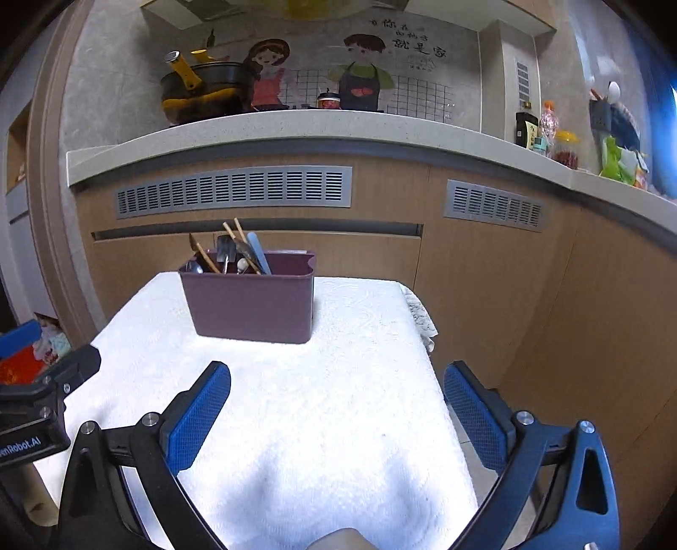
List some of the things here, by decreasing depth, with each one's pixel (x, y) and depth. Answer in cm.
- red jar: [327, 100], 75.6 cm
- dark sauce bottle: [527, 130], 59.0 cm
- black wok: [225, 88], 50.5 cm
- blue-handled utensil: [252, 239], 35.4 cm
- metal spoon: [191, 266], 33.2 cm
- purple plastic bin: [277, 307], 32.2 cm

